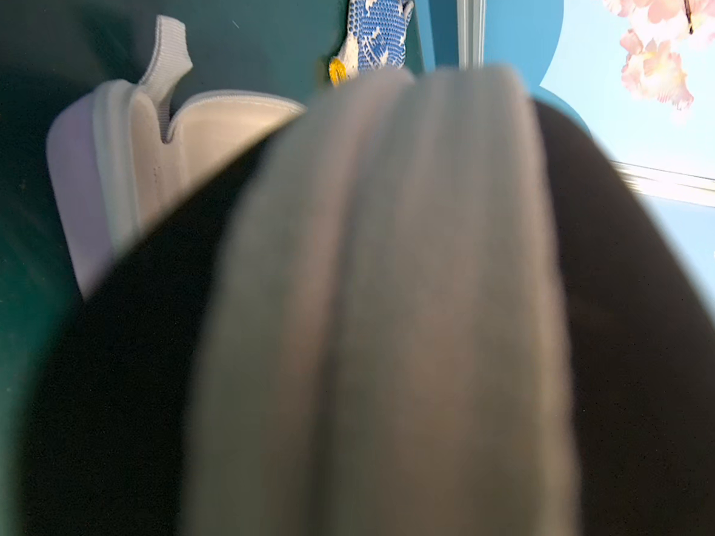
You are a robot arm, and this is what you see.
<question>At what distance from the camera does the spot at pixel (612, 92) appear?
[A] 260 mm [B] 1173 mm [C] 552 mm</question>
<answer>C</answer>
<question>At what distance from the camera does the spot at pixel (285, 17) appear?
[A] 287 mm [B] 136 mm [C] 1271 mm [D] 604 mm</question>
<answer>A</answer>
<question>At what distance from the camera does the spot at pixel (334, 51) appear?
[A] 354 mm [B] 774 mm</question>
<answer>A</answer>
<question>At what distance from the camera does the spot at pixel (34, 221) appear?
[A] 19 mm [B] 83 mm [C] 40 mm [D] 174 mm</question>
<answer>D</answer>
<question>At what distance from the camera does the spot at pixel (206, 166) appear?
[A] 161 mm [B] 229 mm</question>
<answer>B</answer>
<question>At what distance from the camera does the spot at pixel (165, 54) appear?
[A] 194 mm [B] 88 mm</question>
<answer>A</answer>
